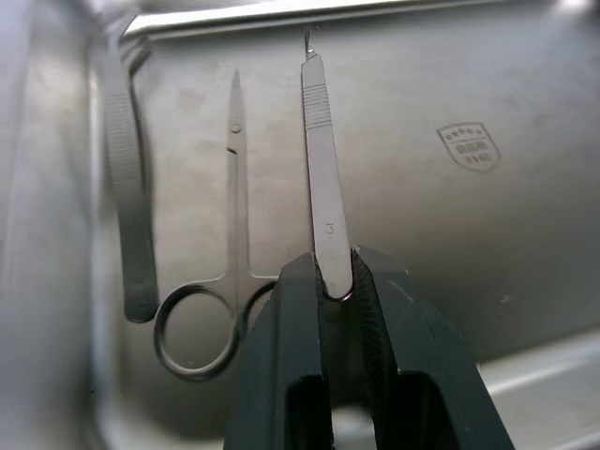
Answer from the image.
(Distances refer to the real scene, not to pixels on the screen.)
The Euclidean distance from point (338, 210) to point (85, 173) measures 8.4 cm.
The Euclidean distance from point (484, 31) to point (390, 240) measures 11.7 cm.
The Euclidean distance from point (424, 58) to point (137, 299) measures 14.2 cm.
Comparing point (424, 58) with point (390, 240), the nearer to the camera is point (390, 240).
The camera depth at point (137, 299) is 10.5 cm.
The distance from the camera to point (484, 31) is 16.3 cm.
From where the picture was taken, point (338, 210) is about 11.5 cm away.
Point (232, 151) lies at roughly 13.0 cm from the camera.
